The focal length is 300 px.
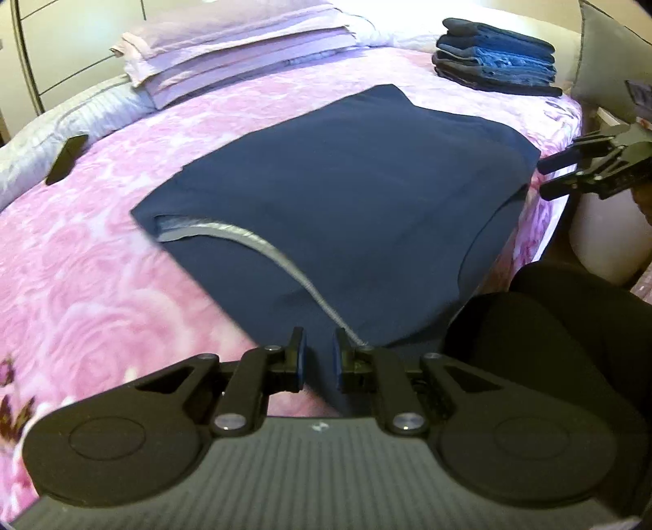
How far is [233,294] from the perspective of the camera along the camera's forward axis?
0.217 meters

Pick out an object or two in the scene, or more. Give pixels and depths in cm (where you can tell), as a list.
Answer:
- white bin (603,236)
- grey quilt (53,135)
- black remote (67,158): 51.4 cm
- dark navy garment (346,204): 26.3 cm

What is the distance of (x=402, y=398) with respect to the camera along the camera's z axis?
0.222ft

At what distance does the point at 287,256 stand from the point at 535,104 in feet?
2.388

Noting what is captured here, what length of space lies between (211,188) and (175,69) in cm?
64.5

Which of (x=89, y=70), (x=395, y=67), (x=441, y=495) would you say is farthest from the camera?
(x=89, y=70)

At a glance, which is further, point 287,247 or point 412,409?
point 287,247

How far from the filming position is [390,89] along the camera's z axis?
0.450 metres

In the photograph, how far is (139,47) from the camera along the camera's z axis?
1.912 feet

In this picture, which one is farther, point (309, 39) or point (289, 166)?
point (309, 39)

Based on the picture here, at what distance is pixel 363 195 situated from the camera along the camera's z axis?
26.9 centimetres

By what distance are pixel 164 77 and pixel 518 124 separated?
2.813 ft

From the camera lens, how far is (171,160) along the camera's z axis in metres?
0.420

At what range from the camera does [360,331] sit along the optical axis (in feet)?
0.600

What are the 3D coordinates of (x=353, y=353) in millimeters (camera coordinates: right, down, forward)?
(13, 34, 107)

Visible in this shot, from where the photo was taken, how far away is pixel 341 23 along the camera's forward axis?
815 mm

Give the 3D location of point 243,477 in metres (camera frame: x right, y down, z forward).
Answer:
(-0.013, 0.039, 0.043)

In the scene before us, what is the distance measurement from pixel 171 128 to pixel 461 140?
1.826 feet
